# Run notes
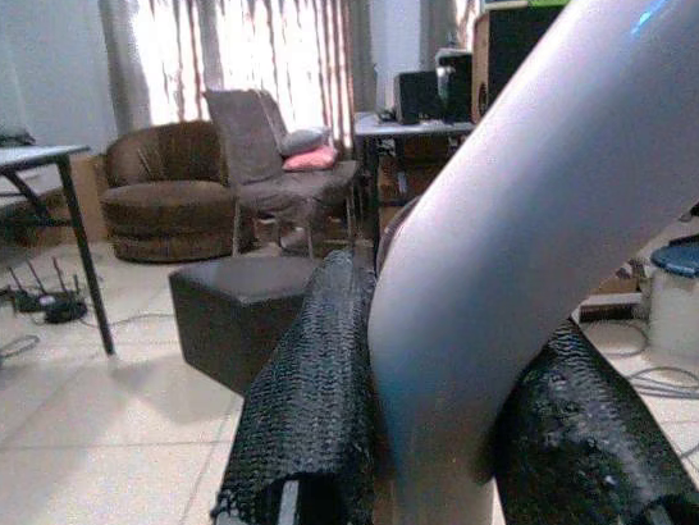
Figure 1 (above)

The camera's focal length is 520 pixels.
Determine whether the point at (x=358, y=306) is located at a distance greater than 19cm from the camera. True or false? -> False.
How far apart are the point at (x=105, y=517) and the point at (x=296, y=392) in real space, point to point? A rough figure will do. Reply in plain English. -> 117cm or so.
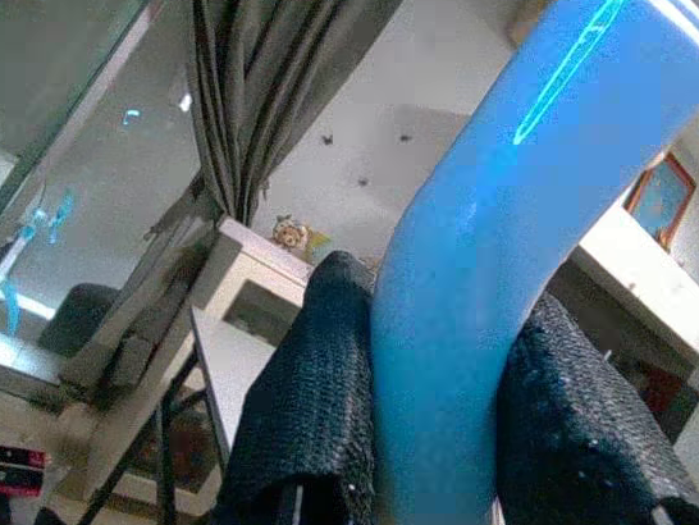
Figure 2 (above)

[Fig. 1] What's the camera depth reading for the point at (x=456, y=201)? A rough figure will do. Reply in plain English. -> About 6cm from the camera.
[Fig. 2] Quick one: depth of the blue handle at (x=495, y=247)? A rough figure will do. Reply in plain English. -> The blue handle at (x=495, y=247) sits about 7cm away.
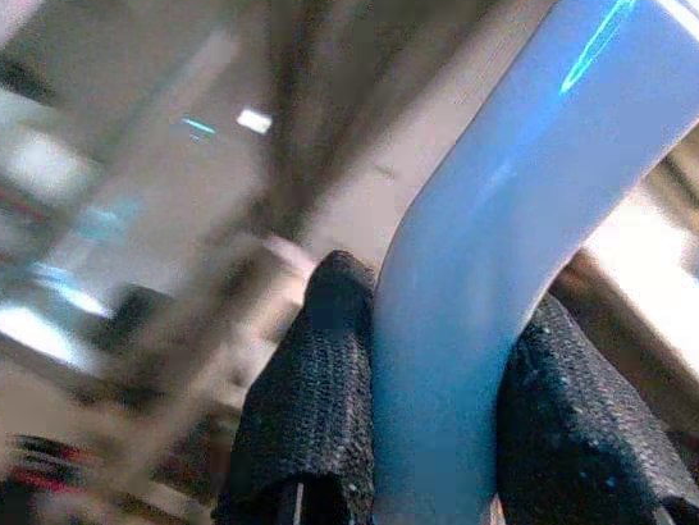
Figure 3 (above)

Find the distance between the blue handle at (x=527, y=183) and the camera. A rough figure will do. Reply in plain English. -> Approximately 6cm.
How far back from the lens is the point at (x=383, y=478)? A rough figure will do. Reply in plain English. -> The depth is 7cm.
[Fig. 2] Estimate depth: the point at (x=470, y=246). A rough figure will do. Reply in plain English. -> Its depth is about 7cm.
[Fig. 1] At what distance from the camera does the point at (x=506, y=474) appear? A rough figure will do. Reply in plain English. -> 7cm or so.
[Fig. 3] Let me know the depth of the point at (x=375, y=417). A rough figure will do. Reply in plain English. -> I'd estimate 7cm.
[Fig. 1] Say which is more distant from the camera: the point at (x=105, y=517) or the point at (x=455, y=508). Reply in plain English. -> The point at (x=105, y=517), I'd say.
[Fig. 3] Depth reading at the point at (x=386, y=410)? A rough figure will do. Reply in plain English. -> Maybe 7cm.
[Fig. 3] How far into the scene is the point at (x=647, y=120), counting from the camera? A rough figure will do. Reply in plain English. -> Maybe 6cm.
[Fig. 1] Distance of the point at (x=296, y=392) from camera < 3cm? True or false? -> False.
